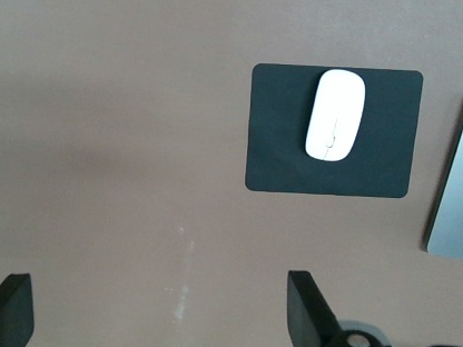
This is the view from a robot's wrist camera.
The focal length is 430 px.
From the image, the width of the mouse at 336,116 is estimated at 59 mm.
